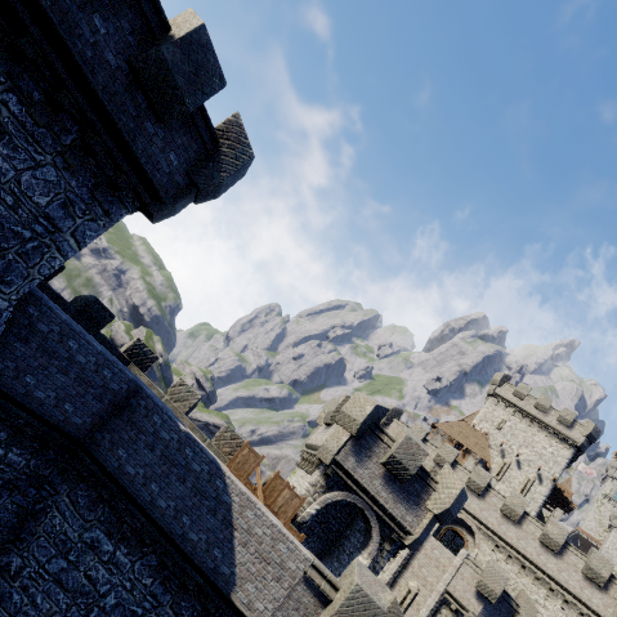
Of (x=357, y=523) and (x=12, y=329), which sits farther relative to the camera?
(x=357, y=523)

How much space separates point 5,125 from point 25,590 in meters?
13.6

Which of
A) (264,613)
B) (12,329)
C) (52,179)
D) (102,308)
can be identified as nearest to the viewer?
(52,179)

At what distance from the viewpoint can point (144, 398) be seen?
14.2 metres

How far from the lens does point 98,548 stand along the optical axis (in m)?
13.2

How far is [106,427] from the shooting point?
45.2ft

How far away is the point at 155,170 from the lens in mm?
9849

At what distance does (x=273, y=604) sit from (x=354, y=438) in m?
7.67

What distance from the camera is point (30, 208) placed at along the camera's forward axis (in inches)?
343

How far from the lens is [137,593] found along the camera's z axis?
1310cm

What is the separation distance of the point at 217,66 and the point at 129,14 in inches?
76.4

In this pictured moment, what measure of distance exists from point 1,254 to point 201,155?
512 cm

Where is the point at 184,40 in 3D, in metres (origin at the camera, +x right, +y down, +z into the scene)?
(-2.58, -5.57, 8.47)

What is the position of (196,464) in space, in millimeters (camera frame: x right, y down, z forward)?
(-3841, 5313, 13967)

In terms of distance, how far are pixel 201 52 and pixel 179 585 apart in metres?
15.4

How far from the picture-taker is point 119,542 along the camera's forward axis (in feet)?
43.9

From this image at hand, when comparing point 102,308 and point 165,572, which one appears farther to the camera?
point 102,308

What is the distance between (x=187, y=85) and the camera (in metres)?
8.94

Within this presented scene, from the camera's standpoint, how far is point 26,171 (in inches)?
329

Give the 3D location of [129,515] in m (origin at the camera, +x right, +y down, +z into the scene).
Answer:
(-5.87, 6.77, 13.32)

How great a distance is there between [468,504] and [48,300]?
113 feet

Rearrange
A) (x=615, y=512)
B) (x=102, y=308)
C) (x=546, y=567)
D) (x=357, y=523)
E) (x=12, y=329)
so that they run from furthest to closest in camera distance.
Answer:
(x=615, y=512), (x=546, y=567), (x=357, y=523), (x=102, y=308), (x=12, y=329)

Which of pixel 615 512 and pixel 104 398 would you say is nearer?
pixel 104 398
